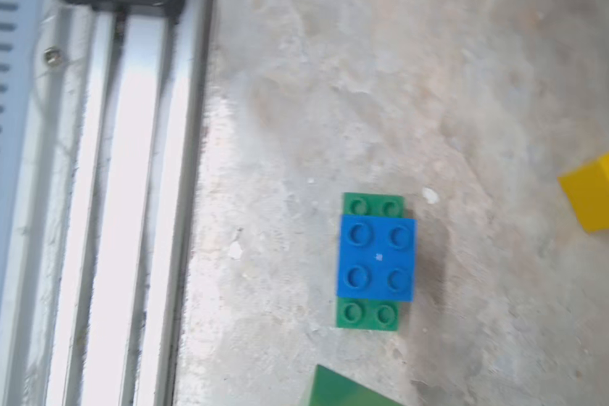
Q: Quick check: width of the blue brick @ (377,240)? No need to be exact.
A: about 3 centimeters
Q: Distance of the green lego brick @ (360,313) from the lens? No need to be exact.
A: about 20 centimeters
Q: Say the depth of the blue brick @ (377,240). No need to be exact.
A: about 18 centimeters
